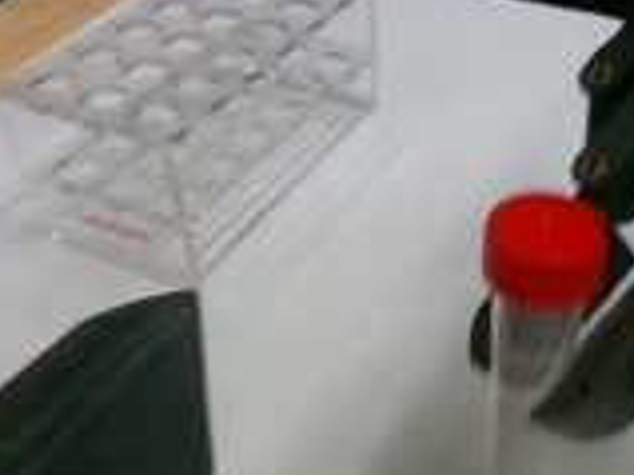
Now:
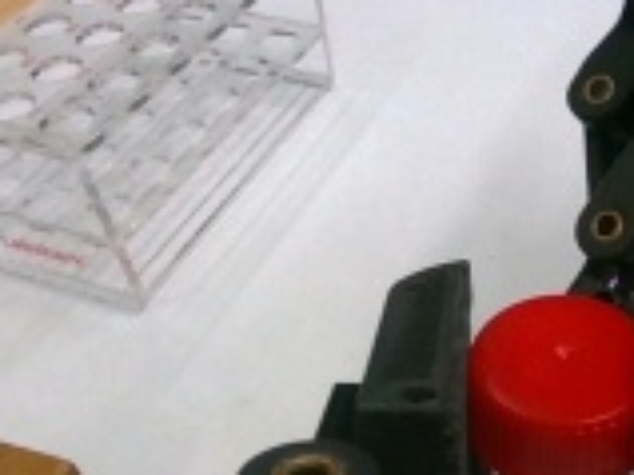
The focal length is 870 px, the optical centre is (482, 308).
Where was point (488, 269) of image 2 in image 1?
hidden
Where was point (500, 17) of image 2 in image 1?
[530, 60]
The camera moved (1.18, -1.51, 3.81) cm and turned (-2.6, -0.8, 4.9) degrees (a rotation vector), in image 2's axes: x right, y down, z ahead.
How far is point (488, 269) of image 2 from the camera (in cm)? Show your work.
Match in image 1: hidden, so can't triangulate
Estimated depth ≈ 32.4 cm
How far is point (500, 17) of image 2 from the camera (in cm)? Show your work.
Match in image 1: (530, 60)
Lens distortion: small
With the camera's turn undone = (530, 60) rotated by (2.6, 0.8, -4.9) degrees = (520, 13)
Disparity in x = 520 - 500 = 20 px
Pixels from centre = 520 - 482 = 38 px
Depth = (focal length × move right - pixels from centre × move ahead) / disparity = (870 × 1.18 - 38 × 3.81) / 20 = (1026.6 - 144.78) / 20 = 881.82 / 20 = 44.1 cm
